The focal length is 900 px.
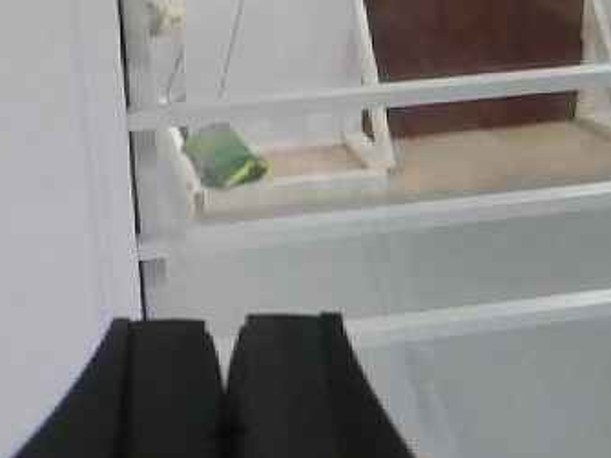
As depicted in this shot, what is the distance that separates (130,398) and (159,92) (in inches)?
13.37

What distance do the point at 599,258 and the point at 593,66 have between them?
105 mm

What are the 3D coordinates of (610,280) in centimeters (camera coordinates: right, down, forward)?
(16.5, 2.7, 51.8)

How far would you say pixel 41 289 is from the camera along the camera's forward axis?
1.396ft

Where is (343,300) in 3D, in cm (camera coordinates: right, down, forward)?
(2.0, 3.7, 48.6)

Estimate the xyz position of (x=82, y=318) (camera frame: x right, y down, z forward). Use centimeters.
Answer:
(-10.7, 4.3, 43.6)

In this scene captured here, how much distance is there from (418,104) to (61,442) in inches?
16.43

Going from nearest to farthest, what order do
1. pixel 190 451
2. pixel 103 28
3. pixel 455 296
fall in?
pixel 190 451 → pixel 103 28 → pixel 455 296

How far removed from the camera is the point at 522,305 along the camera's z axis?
509mm

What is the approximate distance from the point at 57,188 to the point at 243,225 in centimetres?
9.6

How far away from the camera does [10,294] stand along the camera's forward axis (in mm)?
424

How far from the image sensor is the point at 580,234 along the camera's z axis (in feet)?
1.64

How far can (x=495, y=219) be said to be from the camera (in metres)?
0.48

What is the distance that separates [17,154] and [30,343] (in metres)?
0.10

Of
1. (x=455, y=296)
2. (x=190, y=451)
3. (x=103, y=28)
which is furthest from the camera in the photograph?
(x=455, y=296)

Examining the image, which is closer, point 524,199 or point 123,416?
point 123,416

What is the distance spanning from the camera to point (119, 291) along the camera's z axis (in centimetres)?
43.5

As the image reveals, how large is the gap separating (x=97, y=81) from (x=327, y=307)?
6.87 inches

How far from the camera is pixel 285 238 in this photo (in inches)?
18.23

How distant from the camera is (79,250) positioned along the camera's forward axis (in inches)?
16.66

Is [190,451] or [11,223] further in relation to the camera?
[11,223]

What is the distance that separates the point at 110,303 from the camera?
436 mm

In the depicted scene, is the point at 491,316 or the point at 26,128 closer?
the point at 26,128
